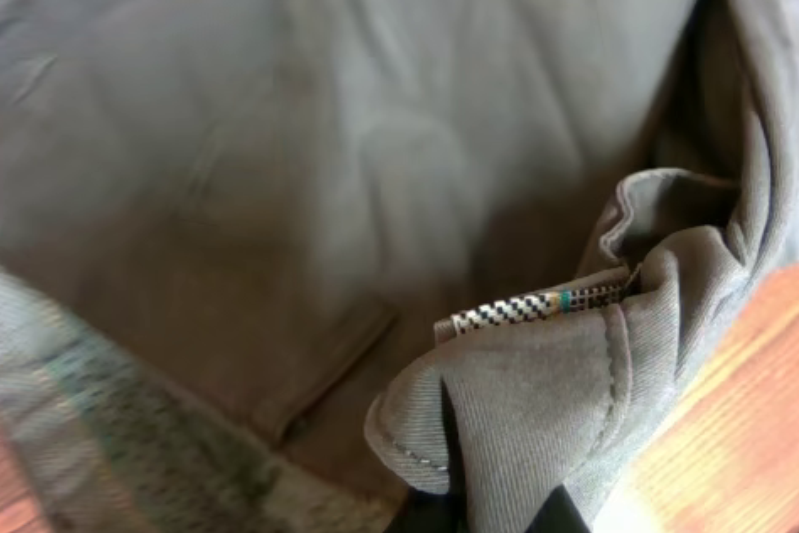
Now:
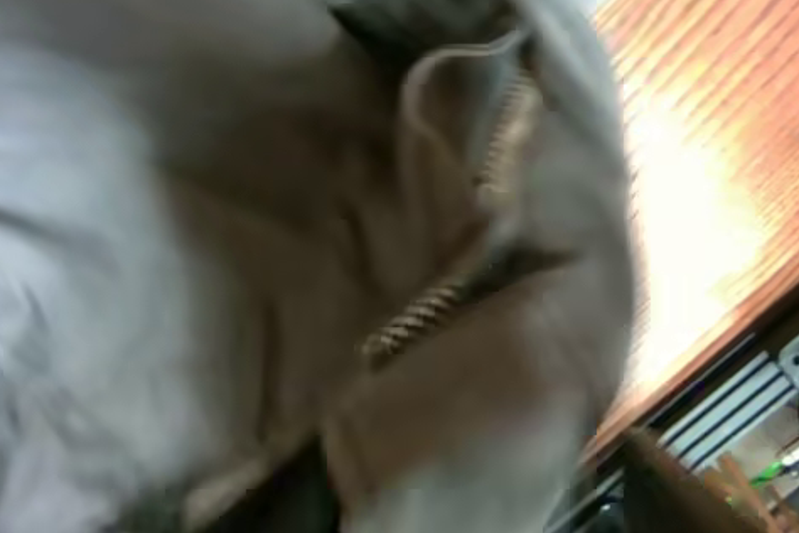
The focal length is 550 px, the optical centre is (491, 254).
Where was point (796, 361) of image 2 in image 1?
out of view
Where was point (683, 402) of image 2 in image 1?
out of view
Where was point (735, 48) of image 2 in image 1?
out of view
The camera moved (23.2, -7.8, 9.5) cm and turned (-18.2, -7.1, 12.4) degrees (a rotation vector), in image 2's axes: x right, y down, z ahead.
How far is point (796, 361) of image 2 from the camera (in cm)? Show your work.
Match in image 1: out of view, so can't triangulate
Depth by eye: about 31.8 cm
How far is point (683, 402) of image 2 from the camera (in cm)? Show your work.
Match in image 1: out of view, so can't triangulate
Depth by eye: about 33.2 cm
